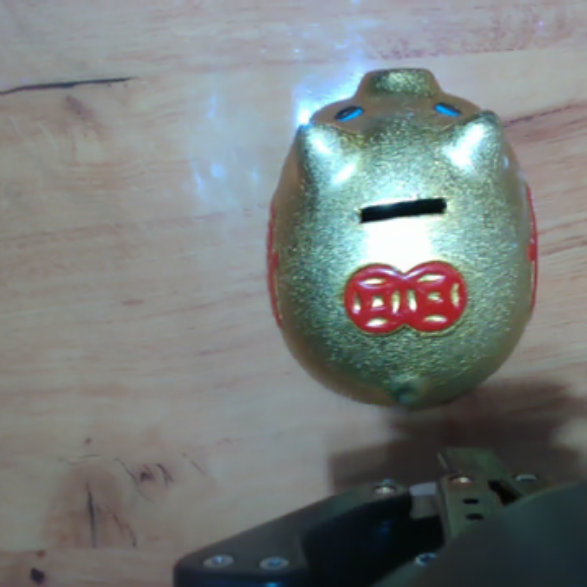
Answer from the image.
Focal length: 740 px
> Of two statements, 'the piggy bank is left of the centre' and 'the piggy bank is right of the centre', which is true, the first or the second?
the second
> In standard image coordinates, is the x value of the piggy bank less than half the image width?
no
